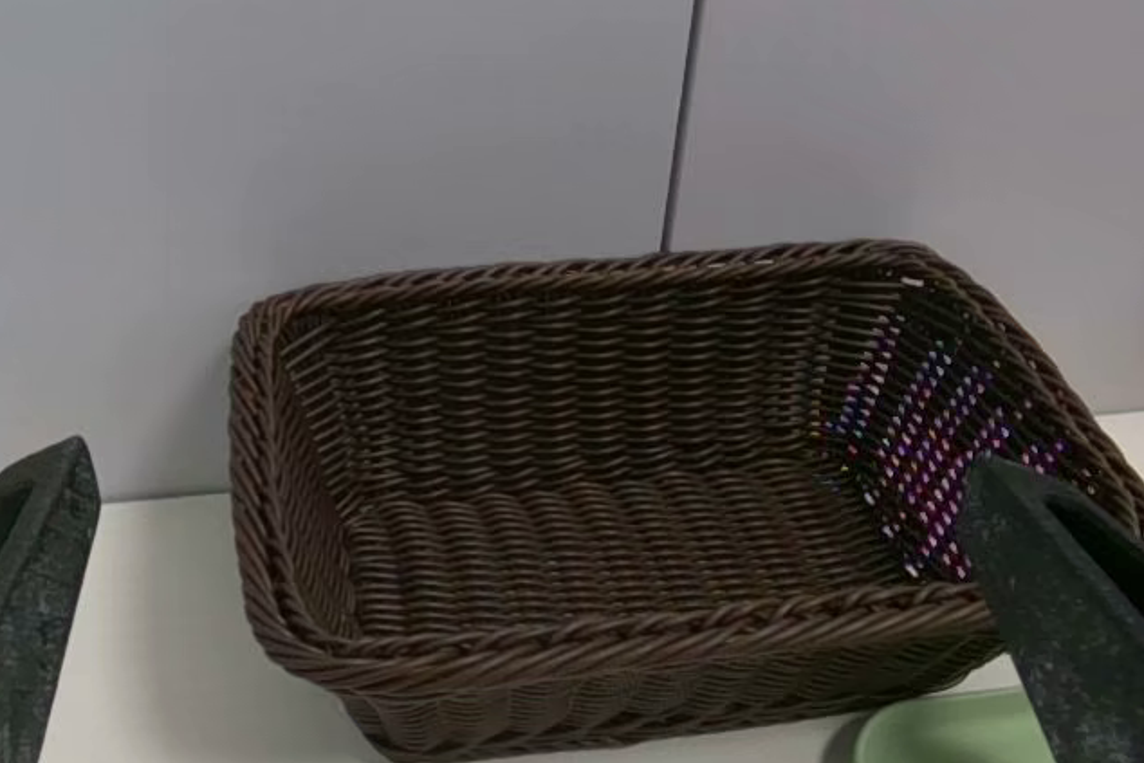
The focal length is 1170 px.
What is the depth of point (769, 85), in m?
0.434
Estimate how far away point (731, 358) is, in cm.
49.7
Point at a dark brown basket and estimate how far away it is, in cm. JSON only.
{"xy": [601, 468], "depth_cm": 51.8}
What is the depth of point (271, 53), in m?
0.404
